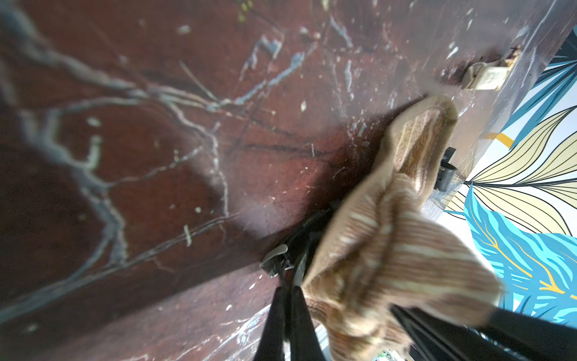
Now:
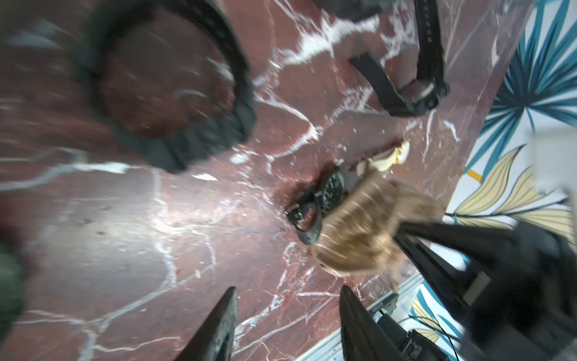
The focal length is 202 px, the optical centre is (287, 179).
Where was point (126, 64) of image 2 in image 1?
out of view
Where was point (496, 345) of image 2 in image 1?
out of view
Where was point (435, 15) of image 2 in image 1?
out of view
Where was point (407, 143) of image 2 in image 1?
[519, 54]
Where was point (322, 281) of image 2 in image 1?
hidden
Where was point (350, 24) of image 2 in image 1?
out of view
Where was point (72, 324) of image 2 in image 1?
out of view
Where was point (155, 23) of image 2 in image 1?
out of view
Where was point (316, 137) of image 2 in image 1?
out of view
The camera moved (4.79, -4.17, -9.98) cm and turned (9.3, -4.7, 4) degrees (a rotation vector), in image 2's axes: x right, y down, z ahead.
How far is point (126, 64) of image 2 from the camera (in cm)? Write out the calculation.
In image 1: out of view, so can't triangulate
Depth by eye ~ 10.3 cm
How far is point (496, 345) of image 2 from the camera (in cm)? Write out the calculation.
In image 1: out of view, so can't triangulate
Depth by eye ~ 12.4 cm
